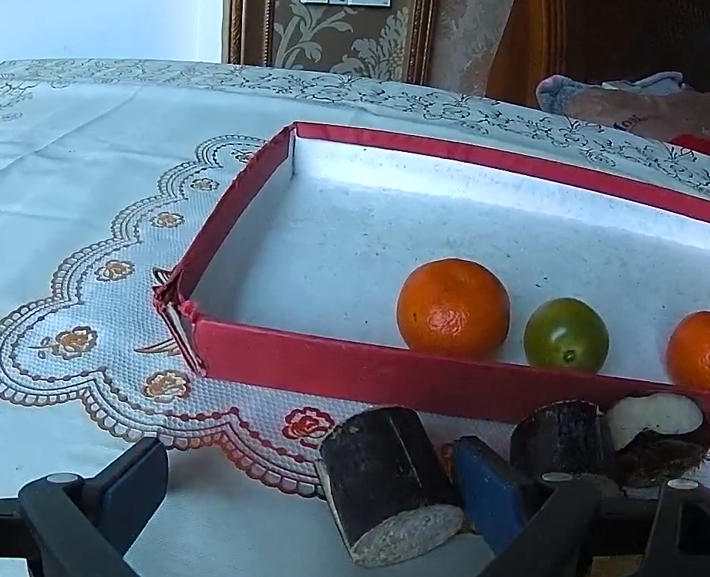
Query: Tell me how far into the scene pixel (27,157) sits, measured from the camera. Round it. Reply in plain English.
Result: Pixel (27,157) is at a depth of 14 inches.
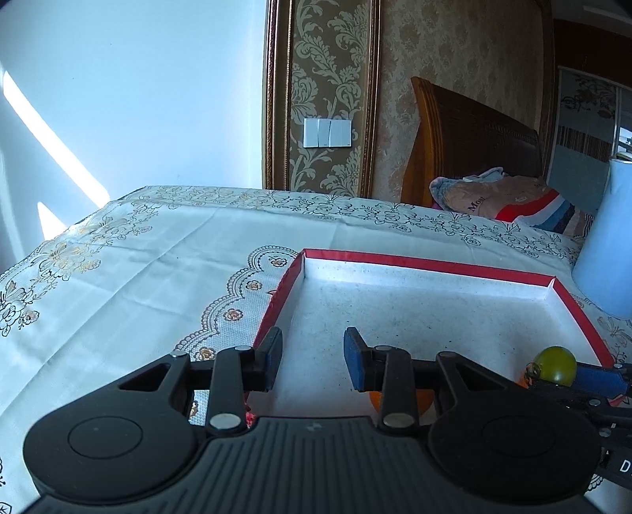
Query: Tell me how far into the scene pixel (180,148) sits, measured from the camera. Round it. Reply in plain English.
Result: Pixel (180,148) is at a depth of 28 inches.
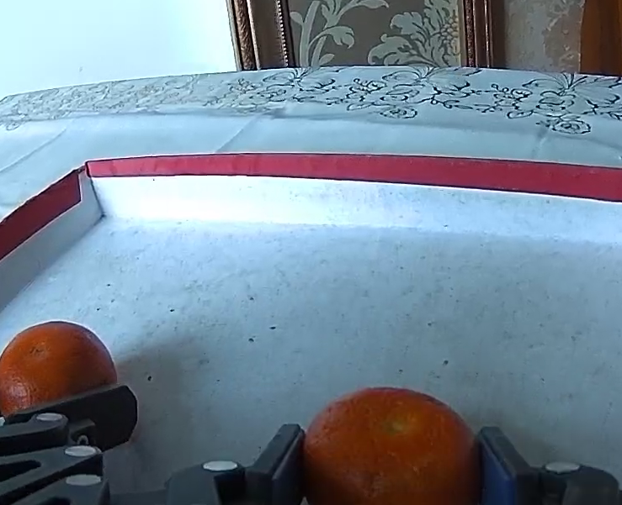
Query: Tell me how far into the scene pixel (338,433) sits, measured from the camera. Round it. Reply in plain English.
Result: Pixel (338,433) is at a depth of 5 inches.
